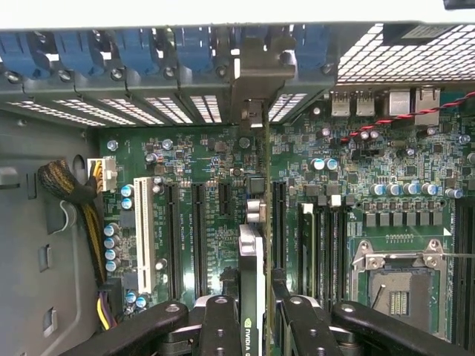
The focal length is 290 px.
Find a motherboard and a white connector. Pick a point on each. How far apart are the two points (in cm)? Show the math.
Motherboard: at (361, 209), depth ≈ 22.7 cm
White connector: at (109, 170), depth ≈ 20.7 cm
Gap in the image plane ≈ 19.0 cm
Depth gap = 22.7 - 20.7 = 2.0 cm
Total distance = √(gap in the image plane² + depth gap²) = √(19.0² + 2.0²) = 19.1 cm
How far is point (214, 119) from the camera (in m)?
0.197
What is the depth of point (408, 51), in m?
0.137
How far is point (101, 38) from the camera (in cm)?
10.7
